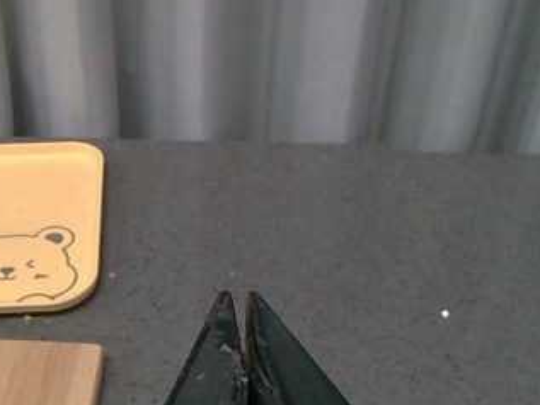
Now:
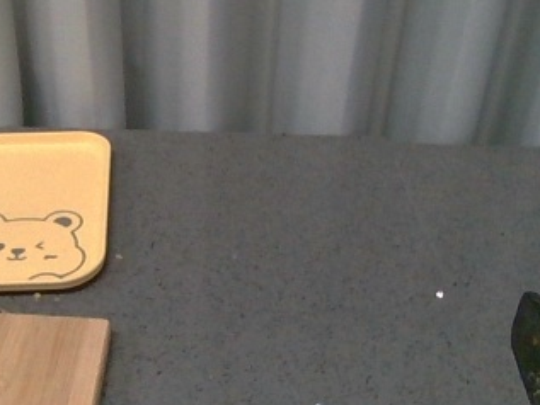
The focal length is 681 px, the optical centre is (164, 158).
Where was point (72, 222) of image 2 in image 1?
[63, 238]
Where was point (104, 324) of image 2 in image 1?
[97, 349]
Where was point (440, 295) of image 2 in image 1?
[445, 314]
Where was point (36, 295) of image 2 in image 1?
[26, 317]
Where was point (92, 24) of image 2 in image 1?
[84, 31]
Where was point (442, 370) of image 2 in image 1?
[448, 395]
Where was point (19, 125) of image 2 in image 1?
[9, 134]
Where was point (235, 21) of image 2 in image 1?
[231, 27]
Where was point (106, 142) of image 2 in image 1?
[98, 152]
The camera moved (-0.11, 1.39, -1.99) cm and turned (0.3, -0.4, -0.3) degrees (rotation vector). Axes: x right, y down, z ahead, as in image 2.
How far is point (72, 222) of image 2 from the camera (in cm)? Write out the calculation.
Same point in image 1: (63, 238)
Lens distortion: small
Without the rotation = (63, 238) rotated by (-0.3, 0.4, 0.3) degrees = (67, 241)
Parallax in y = 241 − 222 = 19 px
Pixels from centre = 241 − 158 = 83 px
Depth = (focal length × move down − pixels from centre × move ahead) ÷ parallax = (681 × 1.39 − 83 × (-1.99)) ÷ 19 = (946.59 − (-165.17)) ÷ 19 = 1111.76 ÷ 19 = 58.5 cm
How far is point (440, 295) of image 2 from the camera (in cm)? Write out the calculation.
Same point in image 1: (445, 314)
Lens distortion: small
Without the rotation = (445, 314) rotated by (-0.3, 0.4, 0.3) degrees = (450, 320)
Parallax in y = 320 − 295 = 25 px
Pixels from centre = 320 − 158 = 162 px
Depth = (focal length × move down − pixels from centre × move ahead) ÷ parallax = (681 × 1.39 − 162 × (-1.99)) ÷ 25 = (946.59 − (-322.38)) ÷ 25 = 1268.97 ÷ 25 = 50.8 cm
